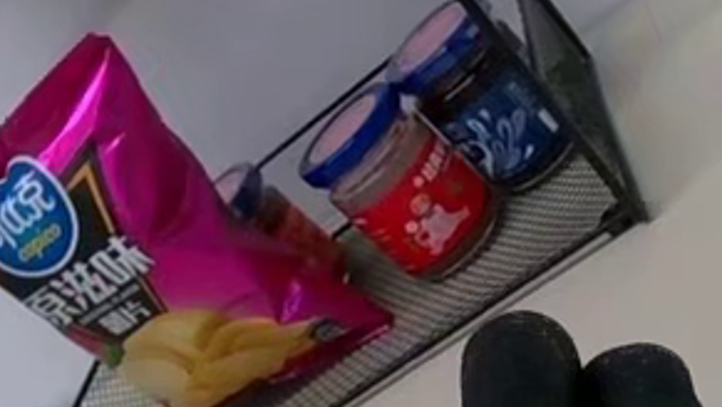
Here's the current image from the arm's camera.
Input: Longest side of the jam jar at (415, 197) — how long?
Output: 9 centimeters
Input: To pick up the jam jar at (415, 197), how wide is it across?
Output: 5 centimeters
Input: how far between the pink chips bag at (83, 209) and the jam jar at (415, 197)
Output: 14 centimeters
